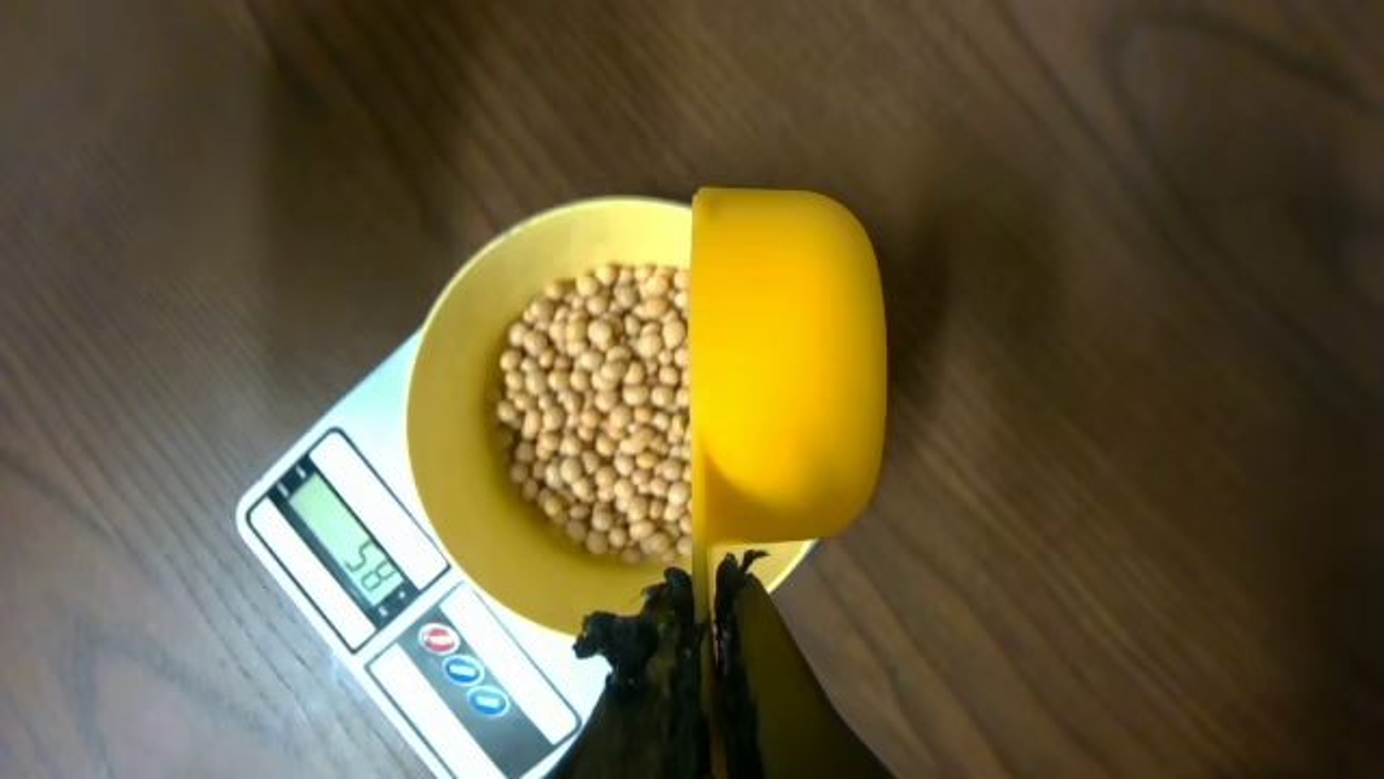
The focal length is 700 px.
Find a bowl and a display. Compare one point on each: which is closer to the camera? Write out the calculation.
Bowl: at (546, 581), depth ~ 20.5 cm
Display: at (314, 500), depth ~ 25.9 cm
Compare the depths: 20.5 < 25.9
Closer to the camera: bowl
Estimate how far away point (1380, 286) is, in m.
0.257
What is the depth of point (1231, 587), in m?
0.258
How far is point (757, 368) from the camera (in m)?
0.099
